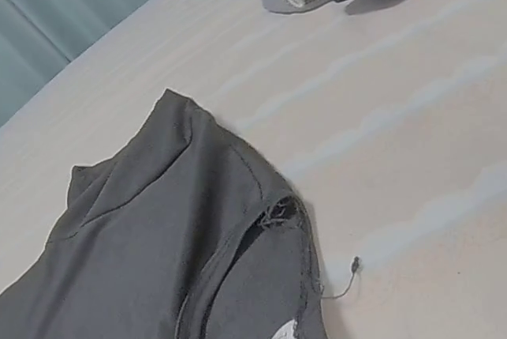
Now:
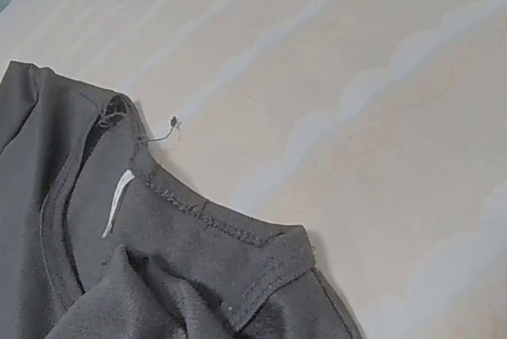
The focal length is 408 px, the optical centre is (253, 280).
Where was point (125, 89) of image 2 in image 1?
[296, 177]
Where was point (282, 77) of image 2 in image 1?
[505, 263]
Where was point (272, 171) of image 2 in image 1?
out of view
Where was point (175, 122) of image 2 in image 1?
[357, 267]
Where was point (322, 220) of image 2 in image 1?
out of view
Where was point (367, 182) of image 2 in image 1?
out of view
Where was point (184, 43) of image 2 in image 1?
[377, 138]
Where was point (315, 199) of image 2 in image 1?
out of view
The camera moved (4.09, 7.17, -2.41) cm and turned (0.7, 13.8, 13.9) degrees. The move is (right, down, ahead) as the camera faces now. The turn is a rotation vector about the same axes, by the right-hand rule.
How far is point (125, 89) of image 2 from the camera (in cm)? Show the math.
Match in image 1: (296, 177)
Lens distortion: too large to triangulate
Depth: about 24.7 cm
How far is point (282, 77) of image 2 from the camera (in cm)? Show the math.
Match in image 1: (505, 263)
Lens distortion: too large to triangulate
Depth: about 17.9 cm
